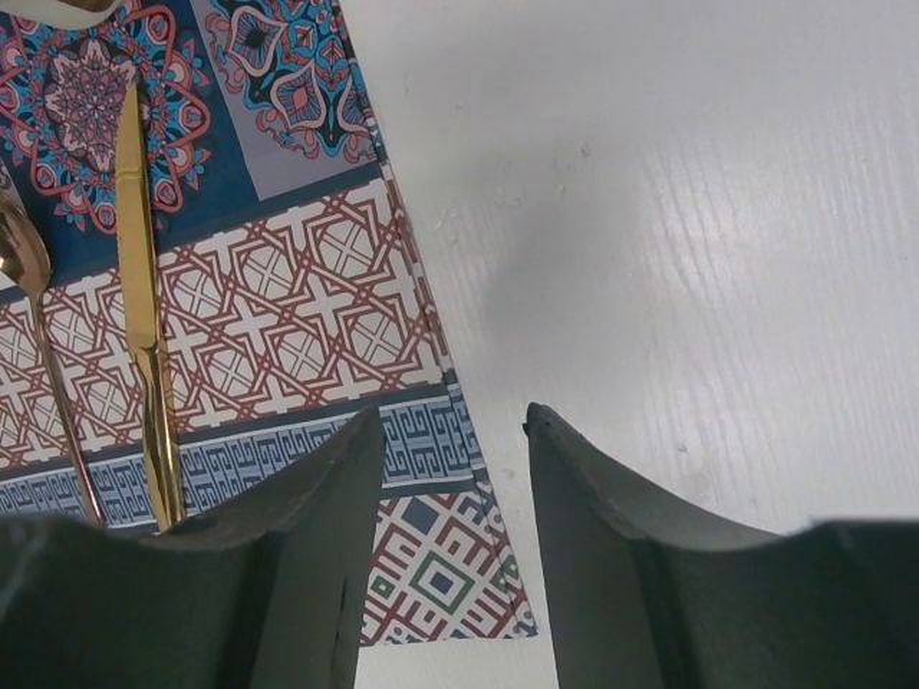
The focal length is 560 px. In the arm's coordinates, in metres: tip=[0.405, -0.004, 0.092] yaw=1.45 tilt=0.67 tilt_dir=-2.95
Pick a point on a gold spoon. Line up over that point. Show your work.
Gold spoon: pixel (23, 257)
Where the gripper would land: (503, 348)
Offset right in the image: about -0.216 m
Offset up in the image: about 0.033 m
Image right, in the arm's axes = (cos(yaw), sin(yaw)) = (cos(1.45), sin(1.45)) = (0.121, 0.993)
Image up, in the arm's axes = (-sin(yaw), cos(yaw)) = (-0.993, 0.121)
Move = offset right * image right + offset up * image up = -0.216 * (0.121, 0.993) + 0.033 * (-0.993, 0.121) = (-0.059, -0.210) m
Goal = tip + move = (0.405, -0.004) + (-0.059, -0.210) = (0.346, -0.214) m
Distance to move = sqrt((-0.059)^2 + (-0.210)^2) = 0.218 m
Lined up before moving (within 0.02 m)? 0.218 >= 0.02, so no
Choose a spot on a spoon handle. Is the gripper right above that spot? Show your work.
Spoon handle: pixel (91, 501)
Where the gripper would land: (503, 348)
Offset right in the image: about -0.222 m
Offset up in the image: about -0.097 m
Image right, in the arm's axes = (cos(yaw), sin(yaw)) = (cos(1.45), sin(1.45)) = (0.121, 0.993)
Image up, in the arm's axes = (-sin(yaw), cos(yaw)) = (-0.993, 0.121)
Move = offset right * image right + offset up * image up = -0.222 * (0.121, 0.993) + (-0.097) * (-0.993, 0.121) = (0.069, -0.232) m
Goal = tip + move = (0.405, -0.004) + (0.069, -0.232) = (0.474, -0.236) m
Distance to move = sqrt(0.069^2 + (-0.232)^2) = 0.242 m
Lined up (within 0.02 m)? 0.242 >= 0.02, so no
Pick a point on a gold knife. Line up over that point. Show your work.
Gold knife: pixel (135, 228)
Where the gripper would land: (503, 348)
Offset right in the image: about -0.162 m
Offset up in the image: about 0.046 m
Image right, in the arm's axes = (cos(yaw), sin(yaw)) = (cos(1.45), sin(1.45)) = (0.121, 0.993)
Image up, in the arm's axes = (-sin(yaw), cos(yaw)) = (-0.993, 0.121)
Move = offset right * image right + offset up * image up = -0.162 * (0.121, 0.993) + 0.046 * (-0.993, 0.121) = (-0.065, -0.155) m
Goal = tip + move = (0.405, -0.004) + (-0.065, -0.155) = (0.340, -0.159) m
Distance to move = sqrt((-0.065)^2 + (-0.155)^2) = 0.168 m
Lined up before moving (within 0.02 m)? 0.168 >= 0.02, so no
